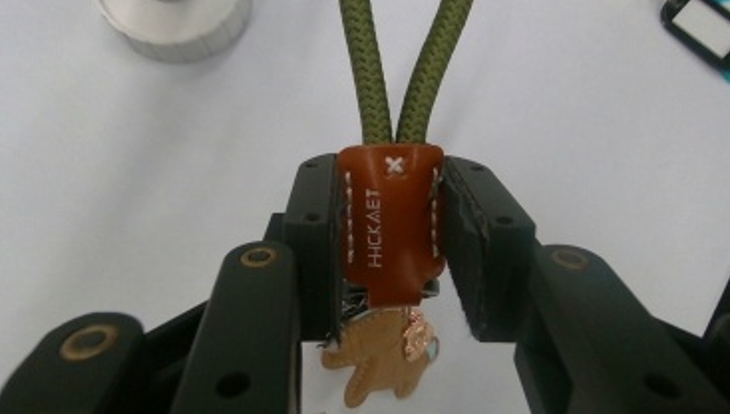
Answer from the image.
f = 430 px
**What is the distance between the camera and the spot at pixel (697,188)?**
19.4 cm.

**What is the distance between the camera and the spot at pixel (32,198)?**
16.6 cm.

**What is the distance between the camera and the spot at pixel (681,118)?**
19.6 cm.

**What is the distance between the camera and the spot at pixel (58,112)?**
16.9 cm.

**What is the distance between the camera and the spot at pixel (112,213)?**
16.8 cm.

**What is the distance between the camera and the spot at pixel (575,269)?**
7.2 cm.

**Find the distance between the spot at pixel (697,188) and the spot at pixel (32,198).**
28.1 cm.

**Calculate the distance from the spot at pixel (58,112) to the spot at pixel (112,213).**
4.6 cm.

